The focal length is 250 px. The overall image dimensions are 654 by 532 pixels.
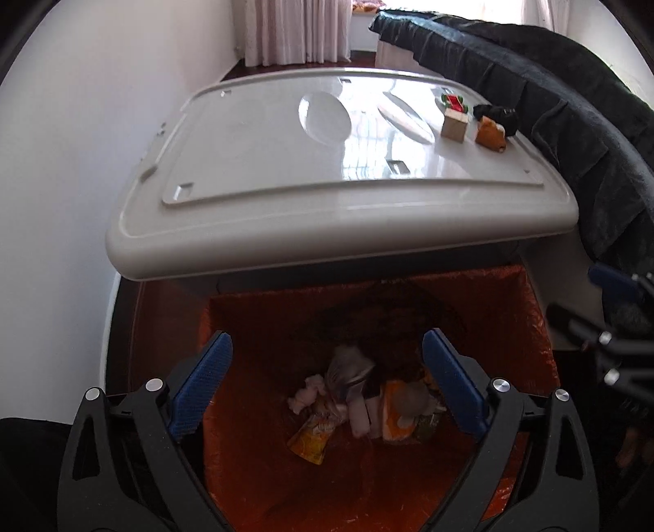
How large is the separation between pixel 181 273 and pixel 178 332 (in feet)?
1.342

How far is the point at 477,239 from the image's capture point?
0.210 meters

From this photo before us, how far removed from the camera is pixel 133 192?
222 mm

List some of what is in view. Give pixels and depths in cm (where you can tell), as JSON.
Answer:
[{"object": "white wall", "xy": [61, 143]}, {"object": "orange toy", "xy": [491, 133], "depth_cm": 27.0}, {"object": "dark blanket", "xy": [572, 107]}, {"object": "wooden block", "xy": [454, 125], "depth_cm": 27.2}, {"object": "white lid-topped box", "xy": [254, 172], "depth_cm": 23.4}, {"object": "red toy car", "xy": [453, 102], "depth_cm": 33.4}]

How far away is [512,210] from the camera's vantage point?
212 millimetres

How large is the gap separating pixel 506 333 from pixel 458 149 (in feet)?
0.804

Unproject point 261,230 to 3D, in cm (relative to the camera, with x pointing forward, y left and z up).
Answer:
(18.8, 5.2, 2.8)

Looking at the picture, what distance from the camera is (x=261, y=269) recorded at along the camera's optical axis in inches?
8.46

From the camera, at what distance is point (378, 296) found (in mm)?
245

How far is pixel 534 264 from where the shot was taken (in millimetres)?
401

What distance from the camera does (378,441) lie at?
1.170ft

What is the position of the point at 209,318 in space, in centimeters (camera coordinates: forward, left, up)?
(20.8, 11.0, -4.7)

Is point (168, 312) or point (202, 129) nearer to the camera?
point (202, 129)

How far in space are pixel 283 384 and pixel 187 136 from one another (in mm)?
417

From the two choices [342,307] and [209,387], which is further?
[342,307]

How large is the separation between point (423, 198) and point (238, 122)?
0.872ft

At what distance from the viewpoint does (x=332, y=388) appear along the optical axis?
0.390 metres

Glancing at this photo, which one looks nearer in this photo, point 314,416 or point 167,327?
point 314,416
